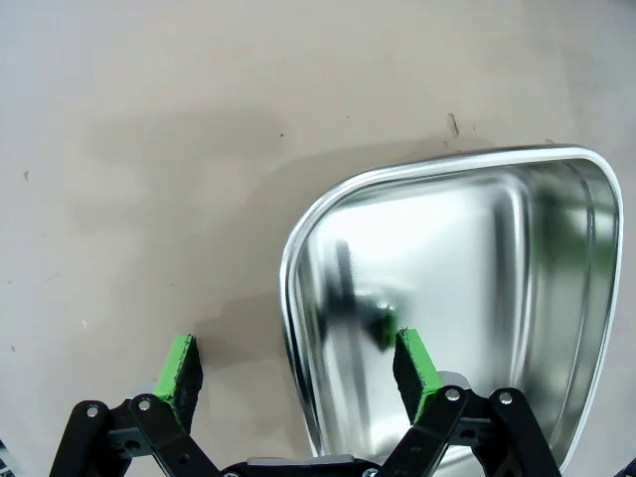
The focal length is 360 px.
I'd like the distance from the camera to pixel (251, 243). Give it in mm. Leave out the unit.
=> 139
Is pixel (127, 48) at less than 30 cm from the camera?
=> yes
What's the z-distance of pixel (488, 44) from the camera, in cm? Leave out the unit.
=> 12.7
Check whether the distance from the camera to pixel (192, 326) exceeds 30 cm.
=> no
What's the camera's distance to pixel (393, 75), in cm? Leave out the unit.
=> 12.8
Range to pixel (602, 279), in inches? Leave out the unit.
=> 4.6
